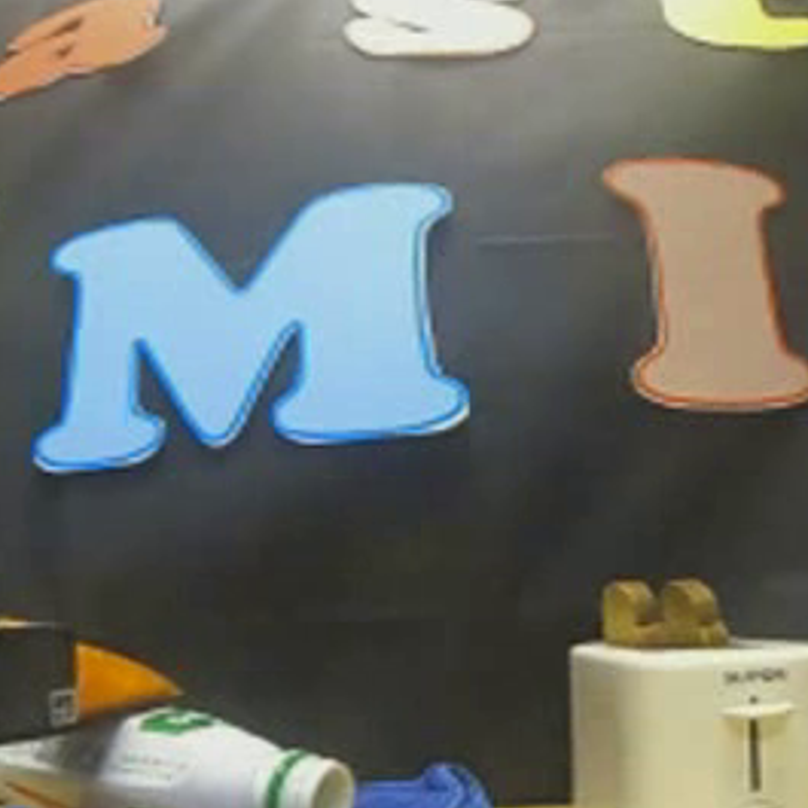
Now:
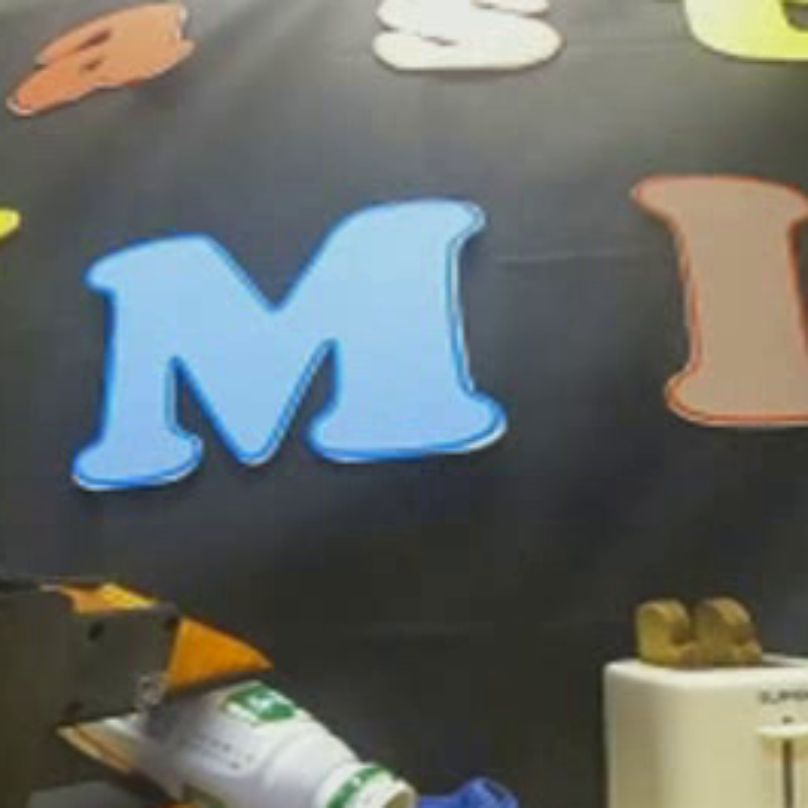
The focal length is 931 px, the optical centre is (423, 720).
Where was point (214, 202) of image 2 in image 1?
[182, 186]
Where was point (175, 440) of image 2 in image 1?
[137, 422]
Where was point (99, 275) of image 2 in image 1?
[64, 259]
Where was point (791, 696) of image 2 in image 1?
[758, 676]
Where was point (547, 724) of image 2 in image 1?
[511, 707]
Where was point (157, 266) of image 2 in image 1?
[122, 249]
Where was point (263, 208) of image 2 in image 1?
[231, 192]
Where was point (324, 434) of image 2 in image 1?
[288, 416]
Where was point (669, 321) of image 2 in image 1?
[636, 304]
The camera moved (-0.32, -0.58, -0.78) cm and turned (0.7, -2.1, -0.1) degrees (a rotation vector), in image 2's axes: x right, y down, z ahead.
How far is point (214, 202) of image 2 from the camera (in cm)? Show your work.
In image 1: (182, 186)
Lens distortion: too large to triangulate
Depth ≈ 72.0 cm
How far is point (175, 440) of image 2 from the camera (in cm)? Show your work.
In image 1: (137, 422)
Lens distortion: too large to triangulate
Depth ≈ 74.9 cm
